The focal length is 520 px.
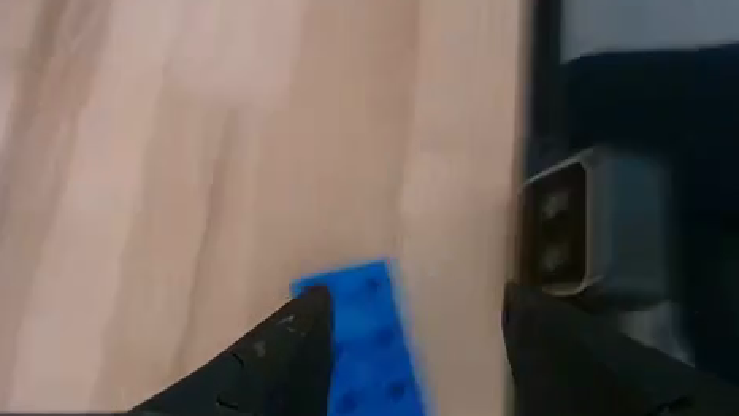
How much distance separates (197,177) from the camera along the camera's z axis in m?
0.177

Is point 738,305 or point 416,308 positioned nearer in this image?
point 416,308

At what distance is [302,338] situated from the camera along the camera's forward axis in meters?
0.077

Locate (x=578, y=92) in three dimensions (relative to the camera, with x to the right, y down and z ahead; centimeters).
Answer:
(8.5, -4.7, 21.0)

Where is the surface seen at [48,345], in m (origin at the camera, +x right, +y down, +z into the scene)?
(-0.100, 0.043, 0.157)

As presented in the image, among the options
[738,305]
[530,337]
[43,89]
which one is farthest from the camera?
[738,305]

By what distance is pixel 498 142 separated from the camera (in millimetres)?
199

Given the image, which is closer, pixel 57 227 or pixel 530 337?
pixel 530 337

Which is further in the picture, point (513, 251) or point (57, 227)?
point (513, 251)

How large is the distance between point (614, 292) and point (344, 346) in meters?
0.079

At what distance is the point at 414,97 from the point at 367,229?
0.055 metres

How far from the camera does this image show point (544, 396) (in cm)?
8.4

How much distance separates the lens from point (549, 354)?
8.1cm

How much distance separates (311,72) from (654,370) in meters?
0.157

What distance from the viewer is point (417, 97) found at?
0.198 metres

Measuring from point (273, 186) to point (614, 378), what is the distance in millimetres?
136

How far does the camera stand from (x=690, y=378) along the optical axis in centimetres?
6.4

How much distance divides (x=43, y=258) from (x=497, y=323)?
0.154 meters

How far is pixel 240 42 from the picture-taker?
0.190 m

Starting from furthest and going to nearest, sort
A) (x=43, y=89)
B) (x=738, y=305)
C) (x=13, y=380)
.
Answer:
(x=738, y=305) > (x=43, y=89) > (x=13, y=380)

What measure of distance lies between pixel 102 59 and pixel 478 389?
175mm

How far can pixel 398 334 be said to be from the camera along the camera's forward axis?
157mm

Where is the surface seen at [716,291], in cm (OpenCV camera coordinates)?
(13.7, 3.3, 20.0)
